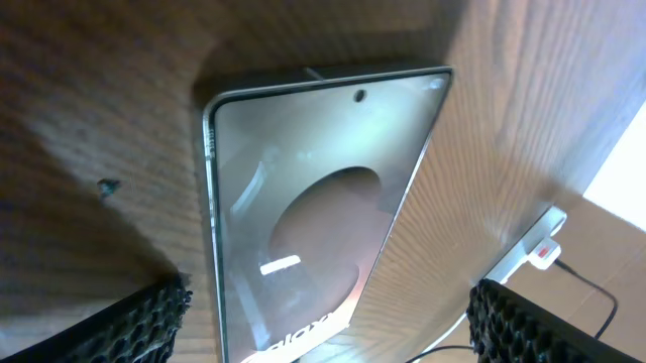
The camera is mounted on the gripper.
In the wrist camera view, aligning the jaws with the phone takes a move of 0.2 cm left and 4.6 cm up.
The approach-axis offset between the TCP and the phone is 0.8 cm.
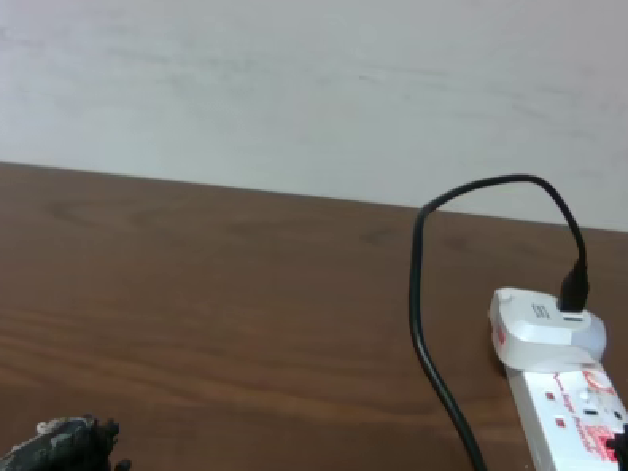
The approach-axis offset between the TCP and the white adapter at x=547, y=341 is 20.9 cm.
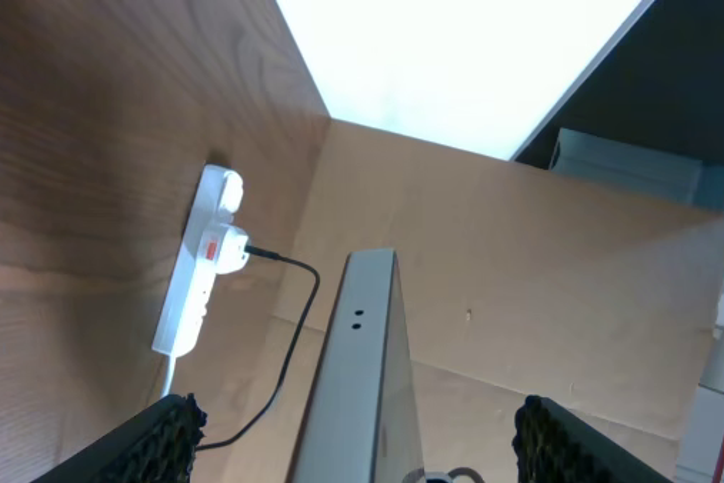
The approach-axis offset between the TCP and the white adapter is 34.5 cm.
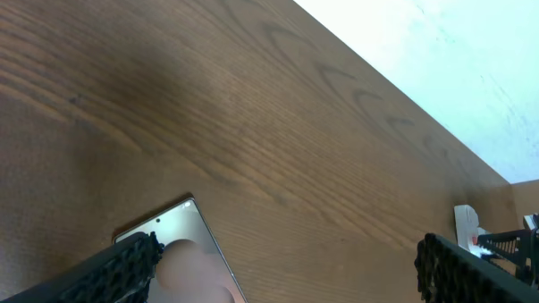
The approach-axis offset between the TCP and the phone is 11.3 cm.
